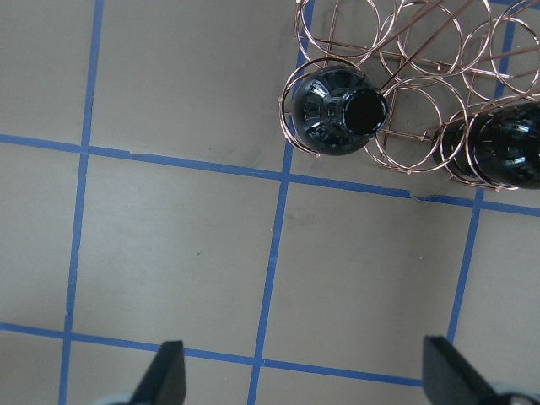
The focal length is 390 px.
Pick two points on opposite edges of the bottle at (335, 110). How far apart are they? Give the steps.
Actual size ≈ 7.2 cm
Opposite edges: (307, 76), (364, 145)
Apparent size = √((364 - 307)² + (145 - 76)²) = 89 px
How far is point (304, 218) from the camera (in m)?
0.482
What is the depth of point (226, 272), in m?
0.490
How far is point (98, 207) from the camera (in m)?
0.482
